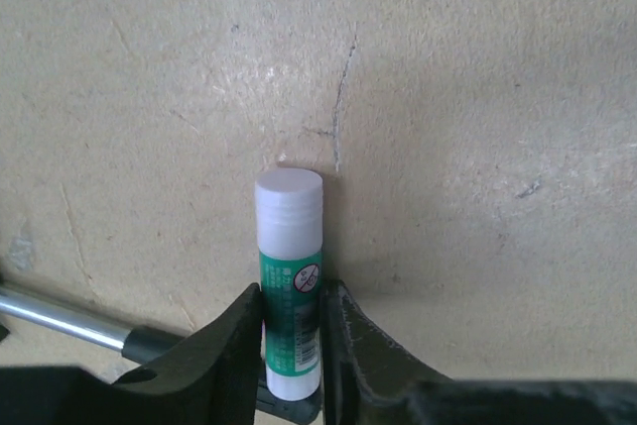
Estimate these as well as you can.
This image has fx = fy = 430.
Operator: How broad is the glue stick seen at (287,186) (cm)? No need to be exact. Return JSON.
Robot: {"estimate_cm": 2}
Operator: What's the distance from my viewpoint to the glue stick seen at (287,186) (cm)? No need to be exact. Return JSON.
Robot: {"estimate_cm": 12}
